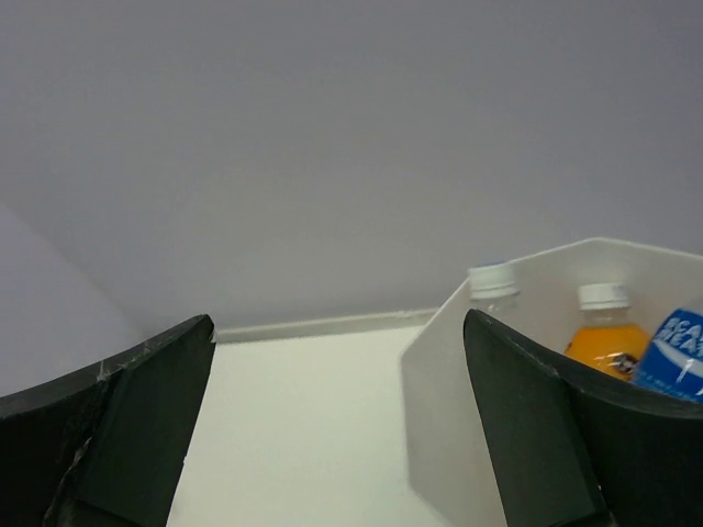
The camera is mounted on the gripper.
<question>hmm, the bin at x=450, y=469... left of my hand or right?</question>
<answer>right</answer>
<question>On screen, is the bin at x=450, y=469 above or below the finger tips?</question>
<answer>below</answer>
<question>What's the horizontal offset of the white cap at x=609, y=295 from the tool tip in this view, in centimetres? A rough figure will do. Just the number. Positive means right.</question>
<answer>18</answer>
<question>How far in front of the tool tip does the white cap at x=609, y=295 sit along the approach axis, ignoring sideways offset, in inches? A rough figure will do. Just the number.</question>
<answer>4</answer>
